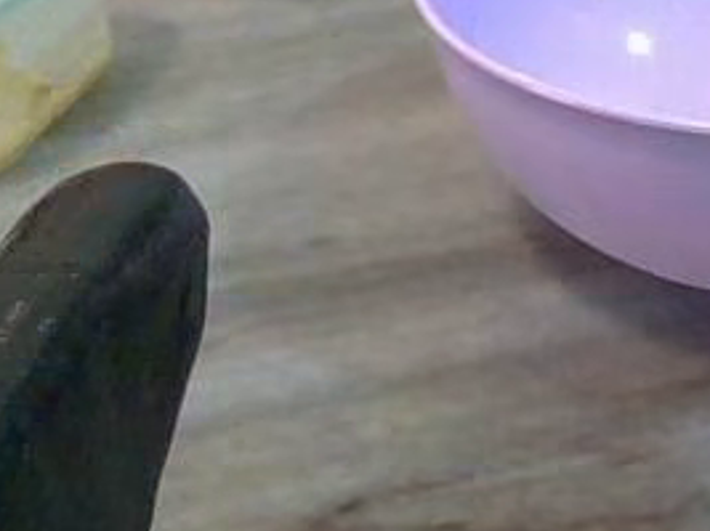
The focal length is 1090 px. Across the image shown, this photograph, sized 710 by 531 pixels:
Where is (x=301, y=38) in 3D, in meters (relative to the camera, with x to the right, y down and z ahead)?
(-0.016, -0.070, 0.329)

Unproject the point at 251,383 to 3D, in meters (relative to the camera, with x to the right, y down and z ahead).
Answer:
(-0.020, 0.022, 0.217)

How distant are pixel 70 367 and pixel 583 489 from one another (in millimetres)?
126

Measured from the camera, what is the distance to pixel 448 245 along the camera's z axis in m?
0.24

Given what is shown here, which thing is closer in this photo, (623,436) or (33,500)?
(33,500)

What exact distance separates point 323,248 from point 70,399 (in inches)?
6.78

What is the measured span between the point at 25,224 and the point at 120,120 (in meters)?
0.22

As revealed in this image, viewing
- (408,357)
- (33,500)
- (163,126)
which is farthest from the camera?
(163,126)

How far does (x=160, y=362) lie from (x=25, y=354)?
20mm

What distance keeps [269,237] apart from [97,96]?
0.10 metres

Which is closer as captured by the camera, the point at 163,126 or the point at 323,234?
the point at 323,234

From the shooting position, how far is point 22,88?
28.3cm

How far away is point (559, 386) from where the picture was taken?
0.659ft

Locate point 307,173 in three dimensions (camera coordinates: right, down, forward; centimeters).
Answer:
(-1.1, -2.3, 27.0)

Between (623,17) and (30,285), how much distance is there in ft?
0.63

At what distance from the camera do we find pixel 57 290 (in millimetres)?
79

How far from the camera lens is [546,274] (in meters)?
0.23

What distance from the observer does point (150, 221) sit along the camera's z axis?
0.09 m

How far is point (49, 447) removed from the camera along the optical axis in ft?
0.24

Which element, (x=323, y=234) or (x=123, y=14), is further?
(x=123, y=14)

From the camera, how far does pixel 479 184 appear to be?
253 mm

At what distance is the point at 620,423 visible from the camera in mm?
191

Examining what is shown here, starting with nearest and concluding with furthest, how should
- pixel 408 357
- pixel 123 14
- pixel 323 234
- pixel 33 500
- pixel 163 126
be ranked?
1. pixel 33 500
2. pixel 408 357
3. pixel 323 234
4. pixel 163 126
5. pixel 123 14
